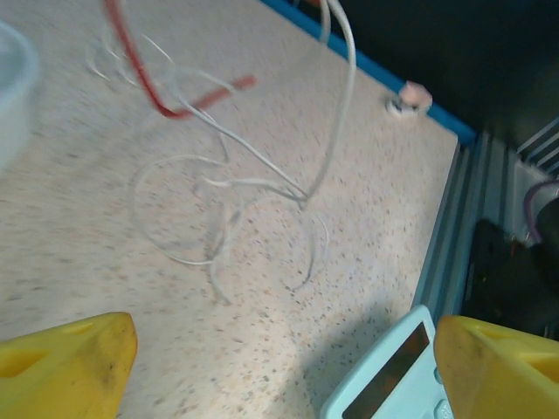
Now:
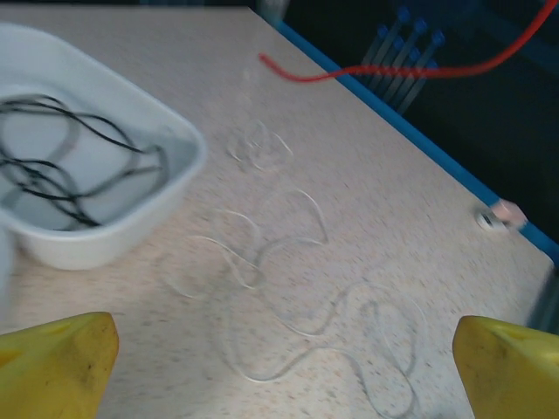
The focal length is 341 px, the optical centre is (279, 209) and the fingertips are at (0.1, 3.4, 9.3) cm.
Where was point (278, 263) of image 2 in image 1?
[178, 190]
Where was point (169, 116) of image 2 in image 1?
out of view
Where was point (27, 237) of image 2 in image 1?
out of view
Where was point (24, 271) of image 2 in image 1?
out of view
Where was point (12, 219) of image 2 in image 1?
out of view
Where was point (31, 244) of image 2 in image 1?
out of view
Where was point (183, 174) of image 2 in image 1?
[9, 93]
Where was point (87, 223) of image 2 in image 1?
out of view
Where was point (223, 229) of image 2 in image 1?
[100, 163]
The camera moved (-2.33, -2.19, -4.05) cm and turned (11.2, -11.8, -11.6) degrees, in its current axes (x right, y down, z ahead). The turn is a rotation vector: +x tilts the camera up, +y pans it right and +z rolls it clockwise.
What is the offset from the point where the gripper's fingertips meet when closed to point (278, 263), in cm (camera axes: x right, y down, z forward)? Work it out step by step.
In image 1: (178, 190)
Lens distortion: small
With the camera's turn undone = (178, 190) rotated by (-11.2, 11.8, 11.6) degrees = (249, 244)
Disparity in x = 249 - 278 = -29 px
Pixels from centre = 249 - 279 = -30 px
Depth = (focal length * move right - pixels from centre * move ahead) / disparity = (341 * (-2.33) - (-30) * (-4.05)) / (-29) = (-794.53 - 121.5) / (-29) = -916.03 / (-29) = 31.6 cm
Right of the camera = (x - centre x) * depth / focal length = (278 - 279) * 31.6 / 341 = -0.1 cm
Down from the camera = (y - centre y) * depth / focal length = (263 - 209) * 31.6 / 341 = 5.0 cm
From the fingertips = (right, down, depth) - fingertips = (-0.1, 5.0, 31.6) - (0.1, 3.4, 9.3) = (-0.2, 1.6, 22.3) cm
Between the fingers? no
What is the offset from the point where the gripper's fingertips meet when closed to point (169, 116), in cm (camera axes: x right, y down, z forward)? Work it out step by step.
In image 1: out of view, so can't triangulate
Depth by eye ~ 31.0 cm
Right of the camera = (x - centre x) * depth / focal length = (169 - 279) * 31.0 / 341 = -10.0 cm
Down from the camera = (y - centre y) * depth / focal length = (116 - 209) * 31.0 / 341 = -8.5 cm
From the fingertips = (right, down, depth) - fingertips = (-10.0, -8.5, 31.0) - (0.1, 3.4, 9.3) = (-10.1, -11.9, 21.7) cm
Between the fingers? no
